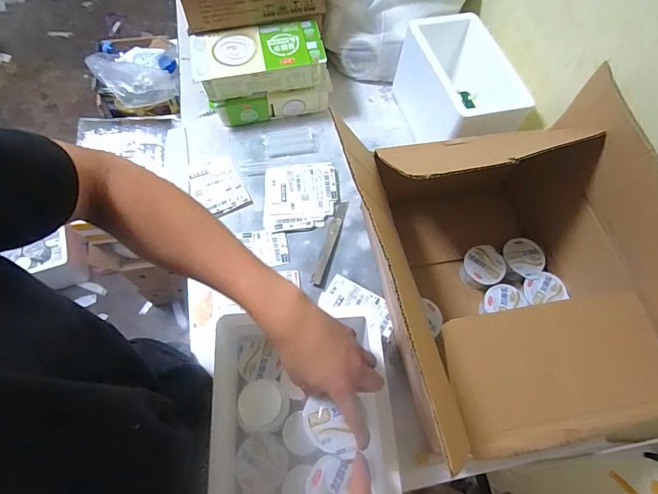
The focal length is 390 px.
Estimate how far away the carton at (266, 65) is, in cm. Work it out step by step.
Edges: (191, 70), (325, 51)
Real size across the view ≈ 26.7 cm
Size in pixels = √((325 - 191)² + (70 - 51)²) = 135 px
Distance from the camera = focal length · real size / size in pixels = 390 · 26.7 / 135 = 77.1 cm
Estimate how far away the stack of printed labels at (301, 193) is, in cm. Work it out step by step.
Edges: (264, 199), (340, 199)
Real size across the view ≈ 14.8 cm
Size in pixels = 340 - 264 = 76 px
Distance from the camera = focal length · real size / size in pixels = 390 · 14.8 / 76 = 75.9 cm
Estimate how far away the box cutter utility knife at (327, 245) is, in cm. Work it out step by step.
Edges: (342, 202), (316, 287)
Real size across the view ≈ 16.2 cm
Size in pixels = √((342 - 316)² + (287 - 202)²) = 89 px
Distance from the camera = focal length · real size / size in pixels = 390 · 16.2 / 89 = 71.0 cm
